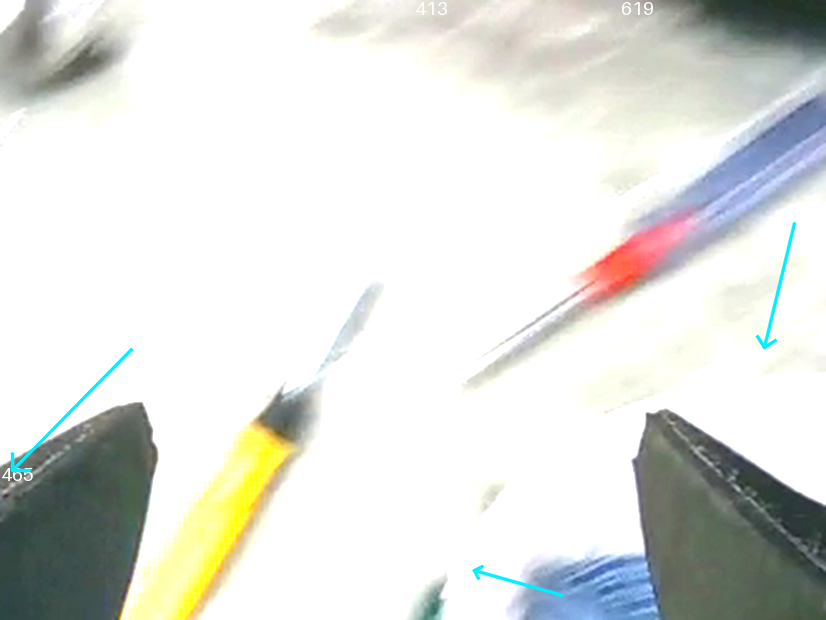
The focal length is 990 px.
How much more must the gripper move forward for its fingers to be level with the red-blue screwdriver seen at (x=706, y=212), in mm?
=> 148
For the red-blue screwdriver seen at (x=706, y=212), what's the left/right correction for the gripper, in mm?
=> right: 96
